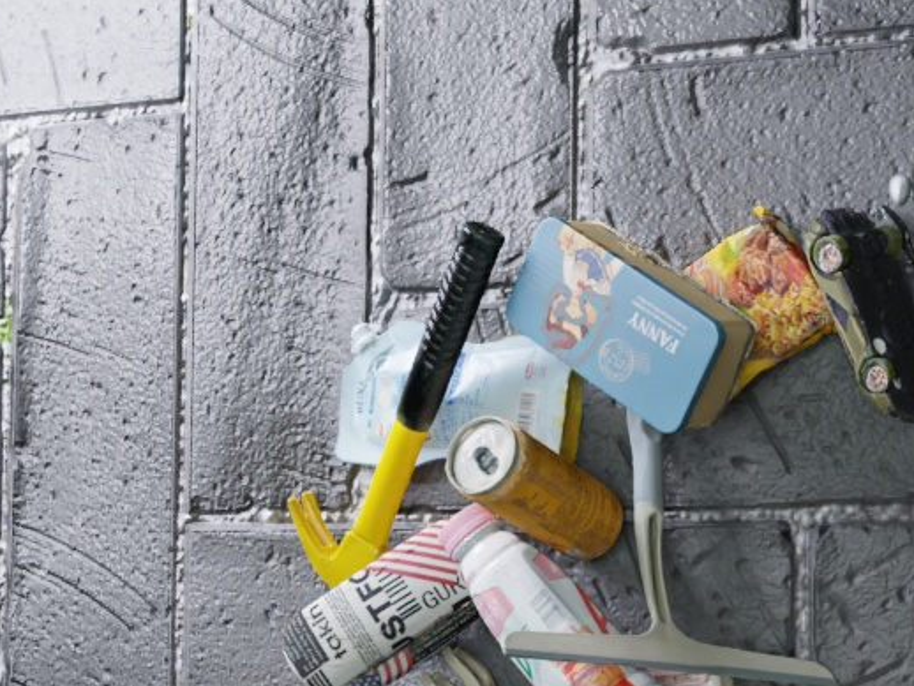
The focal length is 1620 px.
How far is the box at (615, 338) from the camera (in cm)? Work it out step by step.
Opposite edges: (524, 254), (731, 394)
Real span ≈ 16.9 cm
Span in pixels = √((731 − 524)² + (394 − 254)²) = 250 px
Depth = focal length × real span / span in pixels = 1620 × 16.9 / 250 = 109.5 cm
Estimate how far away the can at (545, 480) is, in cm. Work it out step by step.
Opposite edges: (453, 438), (617, 540)
Real span ≈ 13.2 cm
Span in pixels = √((617 − 453)² + (540 − 438)²) = 193 px
Depth = focal length × real span / span in pixels = 1620 × 13.2 / 193 = 110.8 cm
